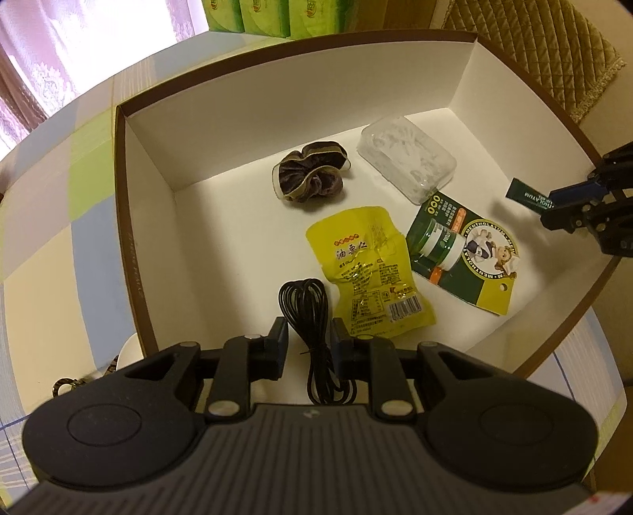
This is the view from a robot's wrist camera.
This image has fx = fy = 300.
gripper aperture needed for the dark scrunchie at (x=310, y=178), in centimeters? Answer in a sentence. The estimated width of the dark scrunchie at (x=310, y=178) is 4.1 cm.
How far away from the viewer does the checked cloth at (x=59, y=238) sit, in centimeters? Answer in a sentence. The estimated depth of the checked cloth at (x=59, y=238) from the camera is 23.7 cm.
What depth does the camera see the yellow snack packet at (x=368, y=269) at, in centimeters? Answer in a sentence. The z-distance from the camera to the yellow snack packet at (x=368, y=269) is 21.2 cm.
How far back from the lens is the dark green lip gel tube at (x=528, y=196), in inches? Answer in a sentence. The dark green lip gel tube at (x=528, y=196) has a depth from the camera of 7.2 in.
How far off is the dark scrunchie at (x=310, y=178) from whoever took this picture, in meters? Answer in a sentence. In this image, the depth of the dark scrunchie at (x=310, y=178) is roughly 0.211 m.
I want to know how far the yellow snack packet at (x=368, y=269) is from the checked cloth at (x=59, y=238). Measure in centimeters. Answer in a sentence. Measured in 3D, the distance from the yellow snack packet at (x=368, y=269) to the checked cloth at (x=59, y=238) is 32.1 cm.
